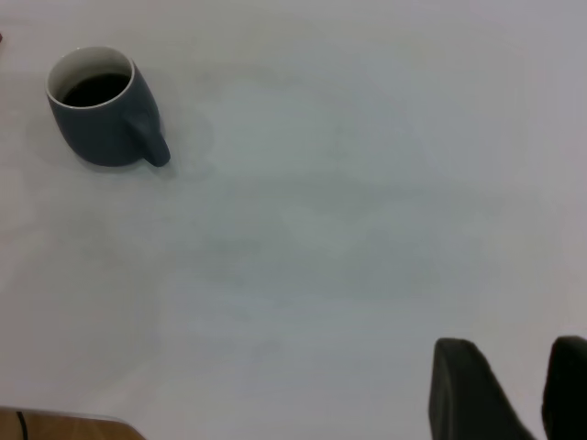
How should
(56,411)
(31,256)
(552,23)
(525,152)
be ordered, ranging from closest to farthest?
(56,411)
(31,256)
(525,152)
(552,23)

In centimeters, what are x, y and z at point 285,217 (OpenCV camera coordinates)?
(-0.3, -0.7, 54.7)

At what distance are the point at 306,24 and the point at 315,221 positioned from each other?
0.275m

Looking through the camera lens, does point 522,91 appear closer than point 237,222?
No

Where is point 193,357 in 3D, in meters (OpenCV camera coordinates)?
(-0.081, 0.114, 0.480)

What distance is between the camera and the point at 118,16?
0.686 metres

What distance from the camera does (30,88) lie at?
629 millimetres

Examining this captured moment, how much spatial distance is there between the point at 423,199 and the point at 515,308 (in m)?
0.133

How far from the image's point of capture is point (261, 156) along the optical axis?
23.01 inches

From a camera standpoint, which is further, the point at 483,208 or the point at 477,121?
the point at 477,121

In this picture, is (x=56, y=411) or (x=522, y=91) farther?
(x=522, y=91)

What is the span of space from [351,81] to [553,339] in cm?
34.1

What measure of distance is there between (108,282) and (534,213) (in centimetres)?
41.2

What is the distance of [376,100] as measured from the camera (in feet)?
2.038

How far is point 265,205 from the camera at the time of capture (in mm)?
555

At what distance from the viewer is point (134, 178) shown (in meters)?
0.571

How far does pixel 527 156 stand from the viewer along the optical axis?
58.4 cm

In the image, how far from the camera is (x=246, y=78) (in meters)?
0.637

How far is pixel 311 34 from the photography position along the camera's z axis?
26.46 inches

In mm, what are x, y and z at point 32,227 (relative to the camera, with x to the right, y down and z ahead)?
(-247, 3, 543)

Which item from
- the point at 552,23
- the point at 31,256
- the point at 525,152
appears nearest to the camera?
the point at 31,256

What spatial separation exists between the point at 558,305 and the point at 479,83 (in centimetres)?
26.6

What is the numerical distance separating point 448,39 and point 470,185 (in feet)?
0.679
